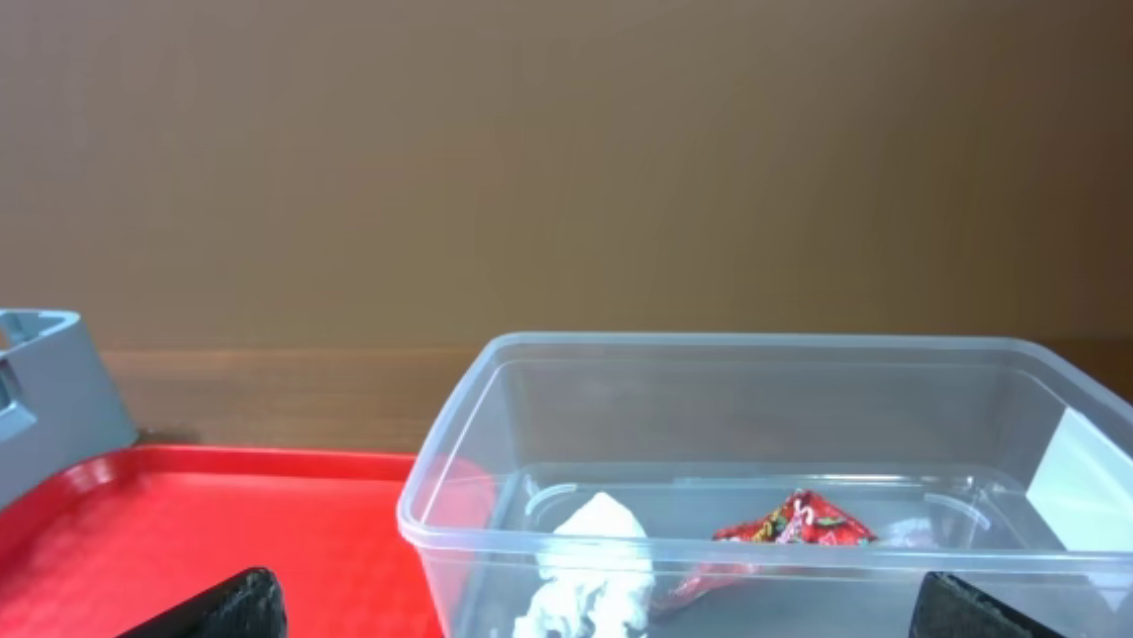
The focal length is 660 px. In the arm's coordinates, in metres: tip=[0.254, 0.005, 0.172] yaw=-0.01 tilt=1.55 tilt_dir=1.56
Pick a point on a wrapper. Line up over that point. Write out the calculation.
Wrapper: at (796, 527)
Spot straight below the gripper: below the picture
Offset right in the picture ≈ 0.103 m
Offset up in the picture ≈ 0.212 m
Picture right, in the arm's axes = (cos(yaw), sin(yaw)) = (cos(-0.01), sin(-0.01)) = (1.000, -0.010)
Picture up, in the arm's axes = (-sin(yaw), cos(yaw)) = (0.010, 1.000)
Move = offset right × picture right + offset up × picture up = 0.103 × (1.000, -0.010) + 0.212 × (0.010, 1.000) = (0.105, 0.211) m
Target = tip + move = (0.254, 0.005) + (0.105, 0.211) = (0.359, 0.216) m
Distance to move = √(0.105² + 0.211²) = 0.236 m
Lined up to begin with (within 0.02 m)? 0.236 ≥ 0.02, so no
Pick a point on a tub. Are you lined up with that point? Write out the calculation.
Tub: at (806, 412)
Spot straight below the gripper: below the picture
Offset right in the picture ≈ 0.121 m
Offset up in the picture ≈ 0.274 m
Picture right, in the arm's axes = (cos(yaw), sin(yaw)) = (cos(-0.01), sin(-0.01)) = (1.000, -0.010)
Picture up, in the arm's axes = (-sin(yaw), cos(yaw)) = (0.010, 1.000)
Move = offset right × picture right + offset up × picture up = 0.121 × (1.000, -0.010) + 0.274 × (0.010, 1.000) = (0.124, 0.273) m
Target = tip + move = (0.254, 0.005) + (0.124, 0.273) = (0.378, 0.278) m
Distance to move = √(0.124² + 0.273²) = 0.300 m
Lined up (within 0.02 m)? 0.300 ≥ 0.02, so no
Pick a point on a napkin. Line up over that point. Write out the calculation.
Napkin: at (588, 594)
Spot straight below the gripper: below the picture
Offset right in the picture ≈ -0.007 m
Offset up in the picture ≈ 0.127 m
Picture right, in the arm's axes = (cos(yaw), sin(yaw)) = (cos(-0.01), sin(-0.01)) = (1.000, -0.010)
Picture up, in the arm's axes = (-sin(yaw), cos(yaw)) = (0.010, 1.000)
Move = offset right × picture right + offset up × picture up = -0.007 × (1.000, -0.010) + 0.127 × (0.010, 1.000) = (-0.006, 0.127) m
Target = tip + move = (0.254, 0.005) + (-0.006, 0.127) = (0.248, 0.132) m
Distance to move = √((-0.006)² + 0.127²) = 0.127 m
Lined up to begin with (within 0.02 m)? 0.127 ≥ 0.02, so no
